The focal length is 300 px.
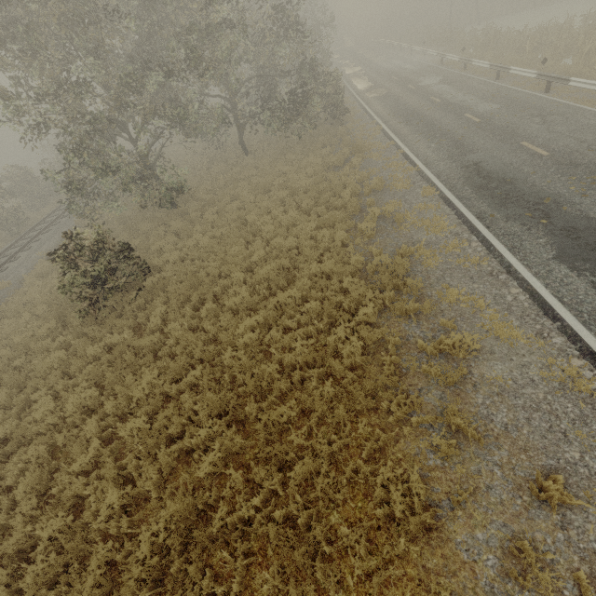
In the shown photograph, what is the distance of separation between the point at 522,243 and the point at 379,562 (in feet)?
26.1

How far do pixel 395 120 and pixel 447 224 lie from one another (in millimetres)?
11793

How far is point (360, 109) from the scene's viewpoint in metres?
22.5

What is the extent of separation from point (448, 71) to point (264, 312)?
26.8 m

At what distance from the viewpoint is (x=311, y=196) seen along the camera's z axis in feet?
42.9

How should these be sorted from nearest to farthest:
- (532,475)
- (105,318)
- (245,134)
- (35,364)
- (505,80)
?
(532,475) < (35,364) < (105,318) < (505,80) < (245,134)

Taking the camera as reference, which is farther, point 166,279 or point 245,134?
point 245,134

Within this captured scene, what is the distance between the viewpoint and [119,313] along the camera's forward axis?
10883 millimetres

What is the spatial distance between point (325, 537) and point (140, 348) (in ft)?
23.5

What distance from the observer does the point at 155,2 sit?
1248cm

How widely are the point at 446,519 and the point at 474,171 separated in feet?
37.0

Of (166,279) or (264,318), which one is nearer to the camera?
(264,318)

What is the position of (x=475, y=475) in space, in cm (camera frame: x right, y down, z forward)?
(279, 279, 468)

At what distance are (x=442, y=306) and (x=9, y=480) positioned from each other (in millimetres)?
10969

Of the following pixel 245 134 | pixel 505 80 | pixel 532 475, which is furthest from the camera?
pixel 245 134

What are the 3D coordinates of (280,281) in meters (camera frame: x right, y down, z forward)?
(-0.55, -0.52, 9.53)

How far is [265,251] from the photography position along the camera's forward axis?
11461 mm

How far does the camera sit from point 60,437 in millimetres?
7121

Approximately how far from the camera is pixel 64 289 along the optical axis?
382 inches

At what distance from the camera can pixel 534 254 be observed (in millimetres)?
7504

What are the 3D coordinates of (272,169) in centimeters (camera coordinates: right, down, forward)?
(-151, -759, 1755)

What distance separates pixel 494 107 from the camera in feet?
49.5

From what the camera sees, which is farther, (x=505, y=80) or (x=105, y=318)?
(x=505, y=80)
